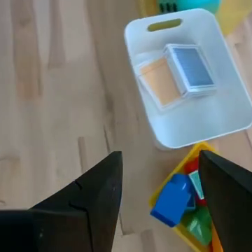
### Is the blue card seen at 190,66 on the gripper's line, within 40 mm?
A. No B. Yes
A

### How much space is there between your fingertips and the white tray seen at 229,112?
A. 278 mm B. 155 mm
A

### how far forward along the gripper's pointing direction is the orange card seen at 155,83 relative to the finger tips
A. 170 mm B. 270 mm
B

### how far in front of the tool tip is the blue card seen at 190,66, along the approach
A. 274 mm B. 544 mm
A

